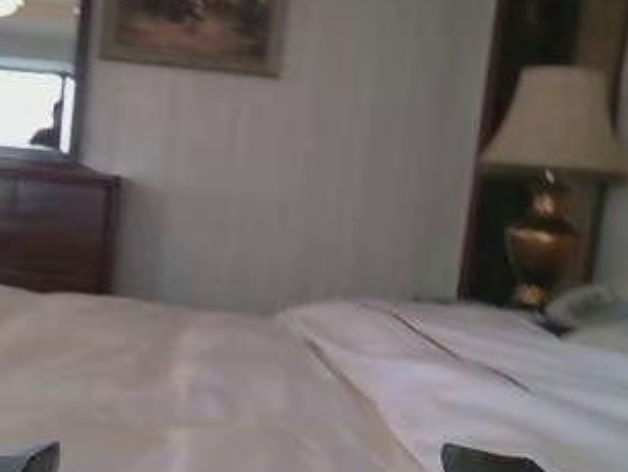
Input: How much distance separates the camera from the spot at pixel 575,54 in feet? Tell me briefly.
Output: It's roughly 9.6 ft from the lens.
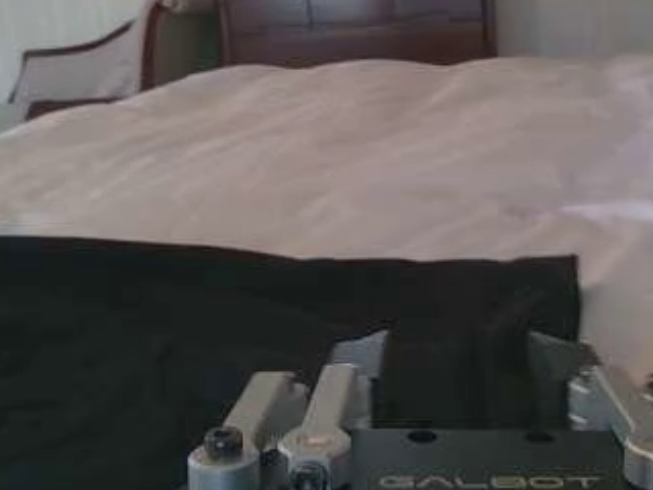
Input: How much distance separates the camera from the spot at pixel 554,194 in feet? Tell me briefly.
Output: It's roughly 2.0 ft from the lens.
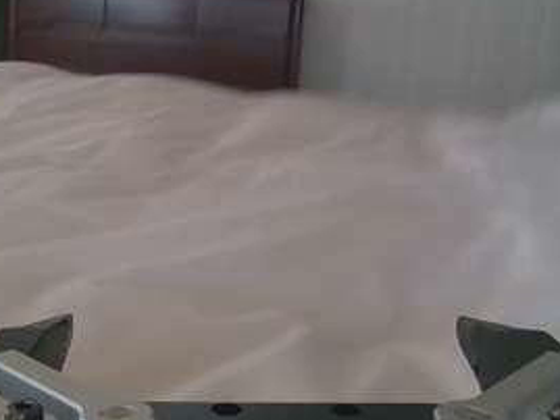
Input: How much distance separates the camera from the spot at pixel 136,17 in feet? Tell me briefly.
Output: It's roughly 10.1 ft from the lens.
